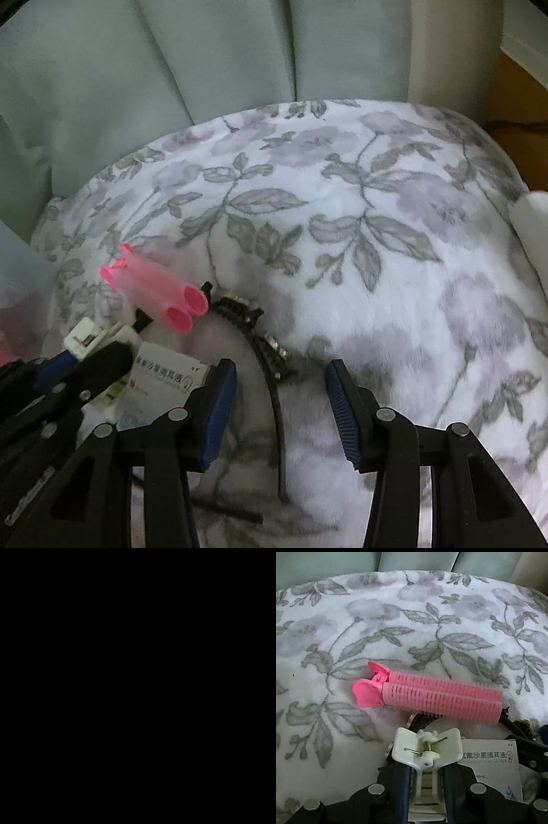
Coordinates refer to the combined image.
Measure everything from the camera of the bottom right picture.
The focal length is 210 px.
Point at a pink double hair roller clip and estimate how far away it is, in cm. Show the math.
Position in the image: (431, 695)
Opposite edges: (352, 682), (501, 701)
Span in pixels = sqrt((501 - 352)^2 + (701 - 682)^2) = 150 px
Physical span: about 10.4 cm
Depth = focal length * physical span / span in pixels = 210 * 10.4 / 150 = 14.6 cm
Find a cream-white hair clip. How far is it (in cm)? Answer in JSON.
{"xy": [426, 751], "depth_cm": 10.4}
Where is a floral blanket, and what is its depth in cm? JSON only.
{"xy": [390, 625], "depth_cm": 21.1}
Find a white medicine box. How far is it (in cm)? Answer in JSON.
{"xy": [489, 758], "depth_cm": 12.1}
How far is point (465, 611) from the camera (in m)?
0.244
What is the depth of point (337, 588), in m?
0.230
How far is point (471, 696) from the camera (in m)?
0.136
